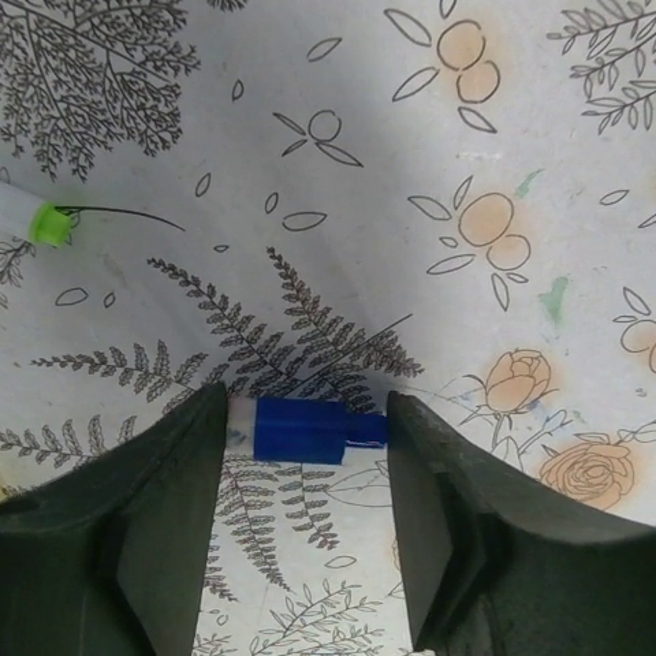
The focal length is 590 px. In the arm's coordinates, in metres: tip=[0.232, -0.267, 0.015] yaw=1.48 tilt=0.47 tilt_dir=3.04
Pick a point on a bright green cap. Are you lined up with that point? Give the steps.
Bright green cap: pixel (49, 224)
Where the gripper would land: (311, 408)
Offset right in the picture ≈ -0.057 m
Offset up in the picture ≈ 0.047 m
Picture right, in the arm's axes = (cos(yaw), sin(yaw)) = (cos(1.48), sin(1.48)) = (0.091, 0.996)
Picture up, in the arm's axes = (-sin(yaw), cos(yaw)) = (-0.996, 0.091)
Move = offset right × picture right + offset up × picture up = -0.057 × (0.091, 0.996) + 0.047 × (-0.996, 0.091) = (-0.052, -0.052) m
Goal = tip + move = (0.232, -0.267) + (-0.052, -0.052) = (0.180, -0.319) m
Length of the move = √((-0.052)² + (-0.052)²) = 0.074 m
Lined up (within 0.02 m)? 0.074 ≥ 0.02, so no
